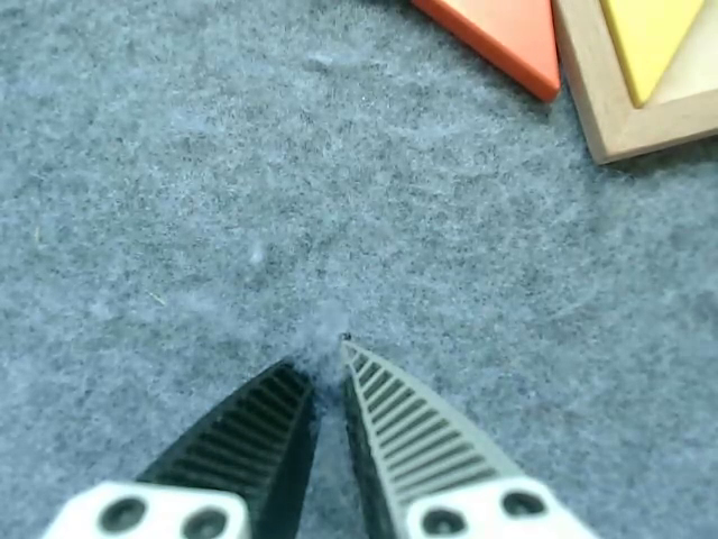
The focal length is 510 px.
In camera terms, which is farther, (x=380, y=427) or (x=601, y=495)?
(x=601, y=495)

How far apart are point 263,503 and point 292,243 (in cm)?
7.1

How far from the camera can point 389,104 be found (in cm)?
13.7

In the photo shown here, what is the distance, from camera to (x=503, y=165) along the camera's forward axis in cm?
13.3

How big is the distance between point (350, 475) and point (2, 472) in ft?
0.31

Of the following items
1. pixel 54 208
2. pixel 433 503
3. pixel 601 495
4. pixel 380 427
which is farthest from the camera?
pixel 54 208

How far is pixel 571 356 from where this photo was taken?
0.415 feet

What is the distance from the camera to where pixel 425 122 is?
13.5 cm

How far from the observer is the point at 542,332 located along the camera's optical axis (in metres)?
0.13

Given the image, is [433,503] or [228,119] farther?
[228,119]

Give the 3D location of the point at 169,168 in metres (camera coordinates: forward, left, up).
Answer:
(0.141, 0.052, 0.028)

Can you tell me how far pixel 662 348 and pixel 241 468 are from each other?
0.10 meters

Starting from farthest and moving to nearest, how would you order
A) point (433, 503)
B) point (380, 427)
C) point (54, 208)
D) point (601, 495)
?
point (54, 208) → point (601, 495) → point (380, 427) → point (433, 503)

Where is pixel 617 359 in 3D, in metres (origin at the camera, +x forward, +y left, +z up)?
(0.126, -0.064, -0.022)

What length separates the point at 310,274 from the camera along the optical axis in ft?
0.44

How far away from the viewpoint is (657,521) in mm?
121

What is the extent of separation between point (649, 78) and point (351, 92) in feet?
0.24

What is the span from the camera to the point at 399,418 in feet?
0.31

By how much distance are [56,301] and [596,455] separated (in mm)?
147

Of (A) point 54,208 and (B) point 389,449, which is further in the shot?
(A) point 54,208

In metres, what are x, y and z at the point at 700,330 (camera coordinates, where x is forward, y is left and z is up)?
(0.124, -0.084, -0.015)

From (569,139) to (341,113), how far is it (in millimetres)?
60

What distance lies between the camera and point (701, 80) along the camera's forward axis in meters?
0.12
